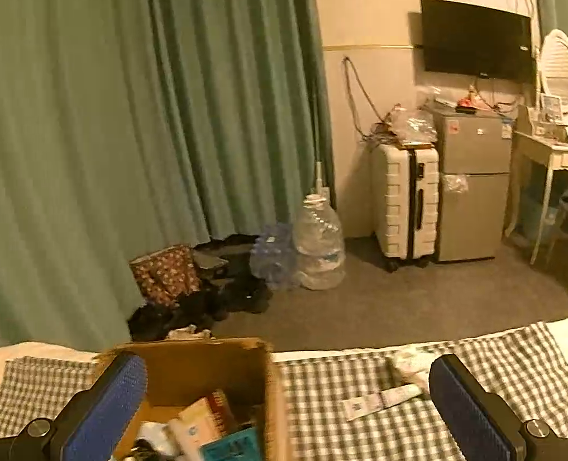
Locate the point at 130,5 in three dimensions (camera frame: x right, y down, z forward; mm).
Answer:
(-799, -1198, 1383)

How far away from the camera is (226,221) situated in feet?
6.48

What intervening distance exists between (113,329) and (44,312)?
36.2cm

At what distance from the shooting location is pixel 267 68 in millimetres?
1580

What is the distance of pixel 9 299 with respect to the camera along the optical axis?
0.68 m

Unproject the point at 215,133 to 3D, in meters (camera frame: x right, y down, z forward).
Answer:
(-0.360, -0.520, 1.749)

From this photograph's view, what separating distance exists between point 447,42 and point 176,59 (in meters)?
1.38

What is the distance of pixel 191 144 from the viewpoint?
1.78m

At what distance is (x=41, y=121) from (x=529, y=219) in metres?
2.29

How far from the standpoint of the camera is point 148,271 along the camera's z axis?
1.48 meters

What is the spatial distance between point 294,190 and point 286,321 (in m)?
0.75

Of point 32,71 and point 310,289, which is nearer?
point 32,71

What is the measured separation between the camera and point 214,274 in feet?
5.60

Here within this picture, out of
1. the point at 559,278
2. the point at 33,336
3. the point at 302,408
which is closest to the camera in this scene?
the point at 302,408

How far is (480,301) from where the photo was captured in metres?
1.35

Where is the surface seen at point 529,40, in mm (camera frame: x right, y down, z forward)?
(1312, -1067, 1290)

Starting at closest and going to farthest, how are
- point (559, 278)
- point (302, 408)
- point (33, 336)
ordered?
point (302, 408)
point (33, 336)
point (559, 278)

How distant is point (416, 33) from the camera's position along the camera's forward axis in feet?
4.88

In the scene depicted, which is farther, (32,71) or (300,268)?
(300,268)

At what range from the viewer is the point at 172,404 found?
0.42 metres

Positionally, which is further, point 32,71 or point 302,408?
point 32,71

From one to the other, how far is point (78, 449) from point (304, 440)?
15.23 inches

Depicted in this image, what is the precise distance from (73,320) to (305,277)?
102.6cm
